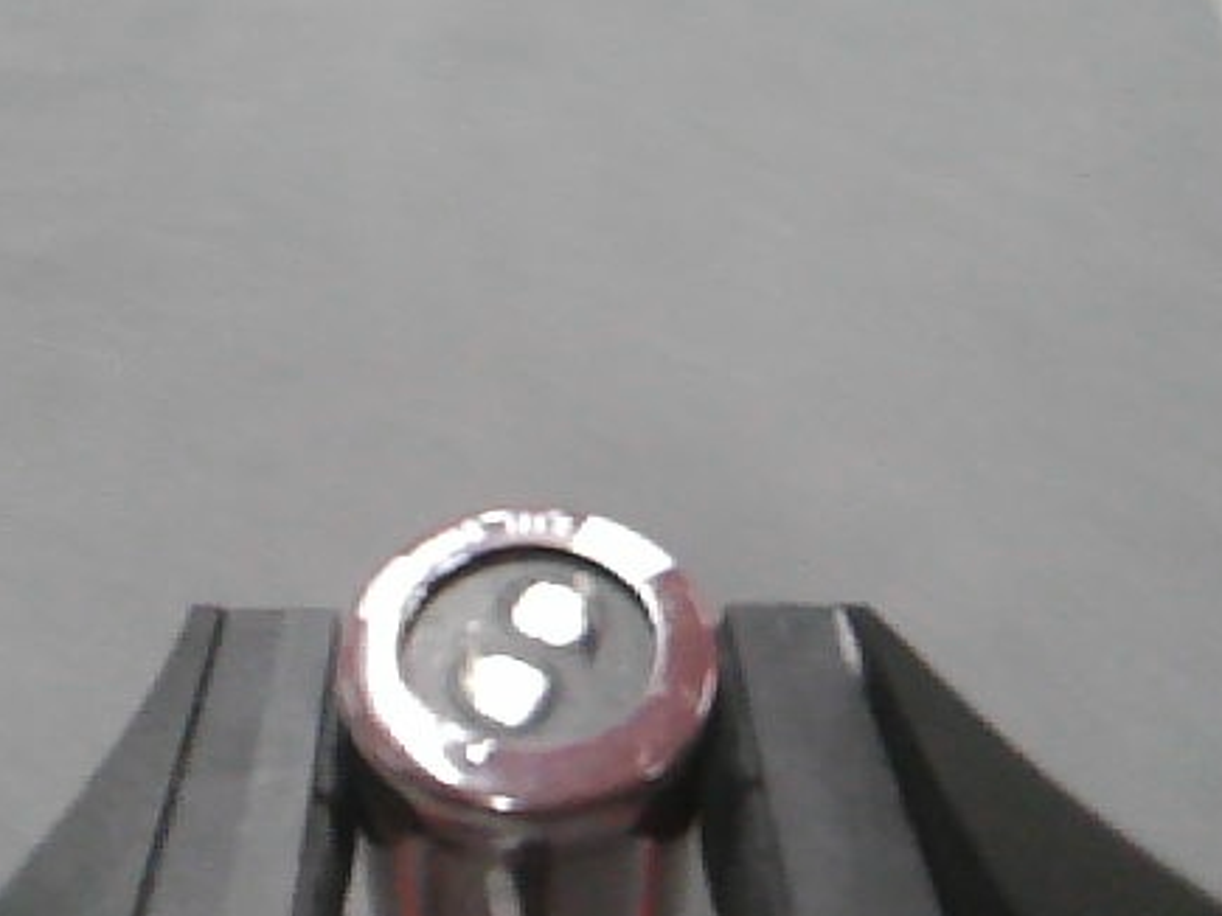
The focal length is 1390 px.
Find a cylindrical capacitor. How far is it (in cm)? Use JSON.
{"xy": [523, 684], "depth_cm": 10.1}
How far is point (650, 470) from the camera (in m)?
0.540
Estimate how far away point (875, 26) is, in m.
0.733
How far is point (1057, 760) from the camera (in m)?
0.437
